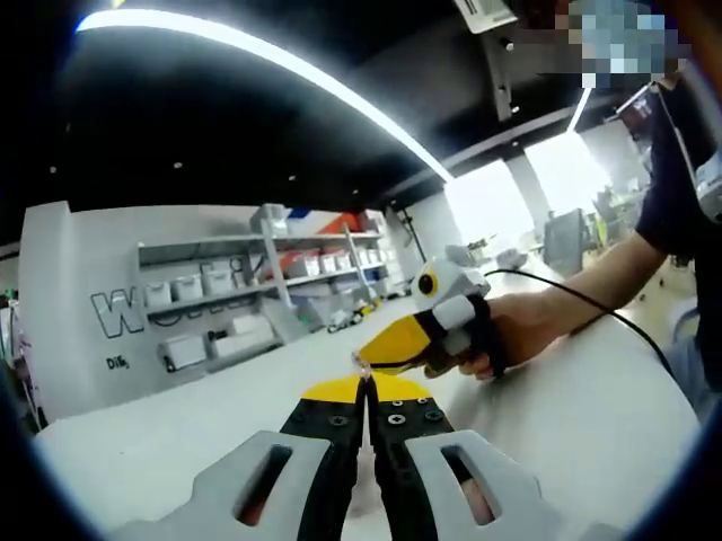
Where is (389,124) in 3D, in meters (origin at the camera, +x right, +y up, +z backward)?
(0.275, 1.686, -2.381)

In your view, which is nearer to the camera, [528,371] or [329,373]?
[528,371]

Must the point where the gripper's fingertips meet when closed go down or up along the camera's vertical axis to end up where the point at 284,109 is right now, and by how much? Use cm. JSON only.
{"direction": "up", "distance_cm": 174.0}

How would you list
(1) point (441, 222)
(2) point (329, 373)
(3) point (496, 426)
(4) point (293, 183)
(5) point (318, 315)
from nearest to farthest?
(3) point (496, 426), (2) point (329, 373), (5) point (318, 315), (4) point (293, 183), (1) point (441, 222)

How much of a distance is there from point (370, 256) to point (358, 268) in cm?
59.0

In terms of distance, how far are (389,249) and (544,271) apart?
4.280m

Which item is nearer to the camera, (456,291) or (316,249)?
(456,291)

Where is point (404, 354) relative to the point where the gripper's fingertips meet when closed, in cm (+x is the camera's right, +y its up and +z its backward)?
(3.0, -0.9, -3.7)

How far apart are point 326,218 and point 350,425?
166.51 inches

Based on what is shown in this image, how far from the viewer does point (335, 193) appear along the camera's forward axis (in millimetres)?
4127

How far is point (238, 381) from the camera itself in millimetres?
588

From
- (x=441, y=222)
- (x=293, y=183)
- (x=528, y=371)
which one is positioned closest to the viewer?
(x=528, y=371)

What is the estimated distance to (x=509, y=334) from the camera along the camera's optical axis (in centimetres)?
20.0

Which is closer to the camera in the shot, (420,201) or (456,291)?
(456,291)

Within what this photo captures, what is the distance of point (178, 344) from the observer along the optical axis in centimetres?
155.0

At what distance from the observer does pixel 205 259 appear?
2278 mm

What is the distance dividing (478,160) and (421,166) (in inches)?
55.53

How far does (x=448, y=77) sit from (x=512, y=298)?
333.8cm

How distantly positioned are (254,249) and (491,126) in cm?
469.2

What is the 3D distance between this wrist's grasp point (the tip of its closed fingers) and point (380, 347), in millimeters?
42

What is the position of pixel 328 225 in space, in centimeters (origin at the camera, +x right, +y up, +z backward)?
(-63.4, 76.8, -402.4)

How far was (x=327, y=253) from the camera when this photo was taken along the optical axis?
3.750 metres

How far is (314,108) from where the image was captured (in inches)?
85.06

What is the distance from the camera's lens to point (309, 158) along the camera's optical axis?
2.986m

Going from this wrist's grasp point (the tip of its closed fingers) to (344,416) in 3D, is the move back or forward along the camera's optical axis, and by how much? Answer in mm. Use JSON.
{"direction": "back", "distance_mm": 51}

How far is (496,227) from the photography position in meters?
4.474

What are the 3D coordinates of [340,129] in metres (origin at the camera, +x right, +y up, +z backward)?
(-0.329, 1.814, -2.668)
